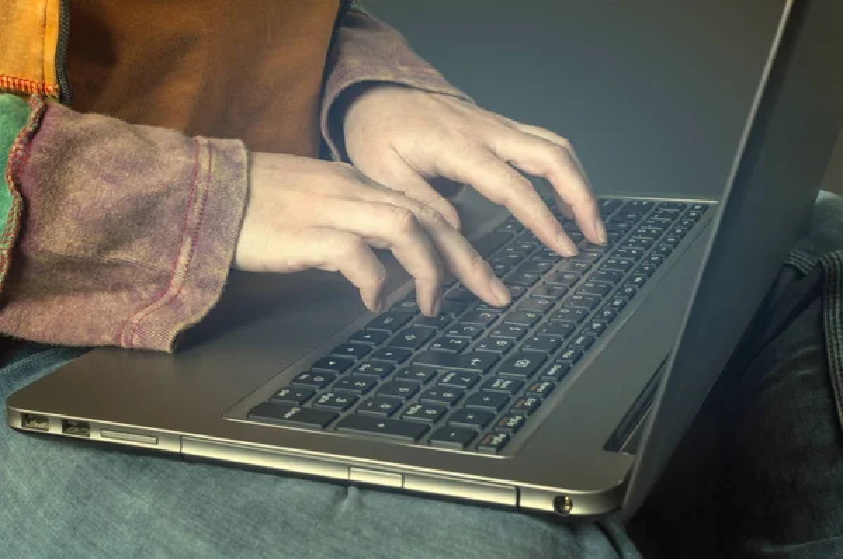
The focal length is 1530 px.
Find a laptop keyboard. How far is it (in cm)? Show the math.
Pixel: (484, 343)
Opposite edges: (252, 419), (707, 208)
Size in pixels = √((707 - 252)² + (419 - 208)²) = 502 px
Physical size ≈ 25.2 cm
Distance from the camera = focal length · physical size / size in pixels = 1530 · 25.2 / 502 = 76.8 cm
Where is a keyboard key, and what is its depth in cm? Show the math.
Pixel: (382, 427)
Opposite edges: (337, 423), (425, 431)
Size in pixels = √((425 - 337)² + (431 - 423)²) = 88 px
Physical size ≈ 3.9 cm
Distance from the camera = focal length · physical size / size in pixels = 1530 · 3.9 / 88 = 67.8 cm
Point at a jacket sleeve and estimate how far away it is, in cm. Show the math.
Pixel: (371, 66)
Opposite edges: (322, 99), (409, 47)
Size in pixels = √((409 - 322)² + (99 - 47)²) = 101 px
Physical size ≈ 6.9 cm
Distance from the camera = focal length · physical size / size in pixels = 1530 · 6.9 / 101 = 104.5 cm
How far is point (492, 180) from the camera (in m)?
0.897
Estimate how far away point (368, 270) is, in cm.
79.5
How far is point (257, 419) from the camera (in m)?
0.710
